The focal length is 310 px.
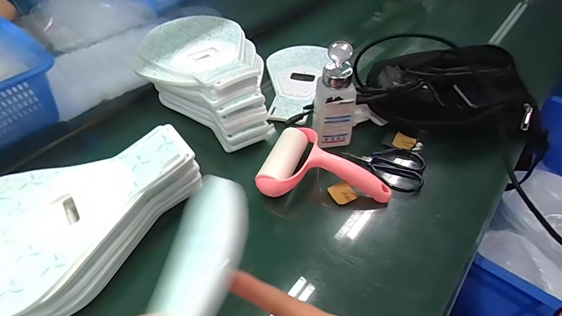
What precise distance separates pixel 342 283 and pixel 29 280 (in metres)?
0.31

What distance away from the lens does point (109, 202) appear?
0.34 meters

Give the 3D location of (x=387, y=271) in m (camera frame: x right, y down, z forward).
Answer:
(0.125, 0.133, 0.365)

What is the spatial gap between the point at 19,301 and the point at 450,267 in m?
0.44

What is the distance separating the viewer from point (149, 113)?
591 mm

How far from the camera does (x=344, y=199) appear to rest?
0.43 meters

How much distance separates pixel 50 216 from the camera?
1.098ft

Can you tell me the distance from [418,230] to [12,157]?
66.2cm

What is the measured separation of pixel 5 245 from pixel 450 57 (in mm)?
654

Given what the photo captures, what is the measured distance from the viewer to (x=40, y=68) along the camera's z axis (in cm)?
48.4

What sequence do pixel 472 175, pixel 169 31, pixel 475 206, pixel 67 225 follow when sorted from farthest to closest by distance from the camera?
pixel 169 31 > pixel 472 175 > pixel 475 206 > pixel 67 225

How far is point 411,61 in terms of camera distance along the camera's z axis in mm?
544

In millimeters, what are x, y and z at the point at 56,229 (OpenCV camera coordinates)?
(-233, 75, 323)

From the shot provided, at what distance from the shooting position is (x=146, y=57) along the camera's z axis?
0.51 m

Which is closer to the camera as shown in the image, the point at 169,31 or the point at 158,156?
the point at 158,156

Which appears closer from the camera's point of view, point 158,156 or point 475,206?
point 158,156

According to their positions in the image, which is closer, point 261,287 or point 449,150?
point 261,287

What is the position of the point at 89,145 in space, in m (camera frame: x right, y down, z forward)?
(-0.384, -0.026, 0.623)

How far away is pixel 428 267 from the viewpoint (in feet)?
1.21

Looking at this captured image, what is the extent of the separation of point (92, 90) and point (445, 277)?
678 mm

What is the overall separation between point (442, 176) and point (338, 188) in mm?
156

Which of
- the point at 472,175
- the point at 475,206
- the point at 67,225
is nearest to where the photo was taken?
the point at 67,225

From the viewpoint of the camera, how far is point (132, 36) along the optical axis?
2.535 feet
